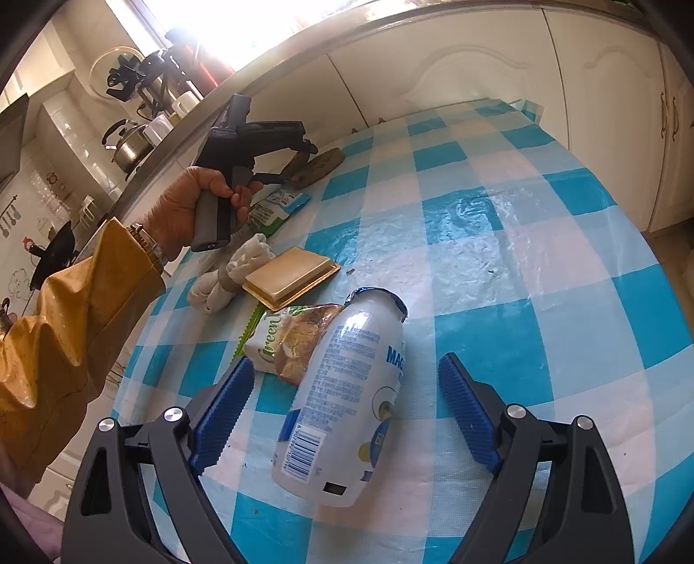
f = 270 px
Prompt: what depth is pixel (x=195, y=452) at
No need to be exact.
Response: Looks like 0.06 m.

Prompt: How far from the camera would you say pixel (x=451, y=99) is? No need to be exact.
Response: Its depth is about 0.35 m.

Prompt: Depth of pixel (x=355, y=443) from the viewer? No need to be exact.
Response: Around 0.09 m.

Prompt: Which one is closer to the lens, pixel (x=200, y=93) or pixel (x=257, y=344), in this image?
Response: Pixel (x=257, y=344), by the look of it.

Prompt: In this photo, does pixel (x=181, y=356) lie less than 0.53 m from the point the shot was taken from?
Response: Yep

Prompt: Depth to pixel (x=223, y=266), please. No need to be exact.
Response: Somewhere near 0.23 m.

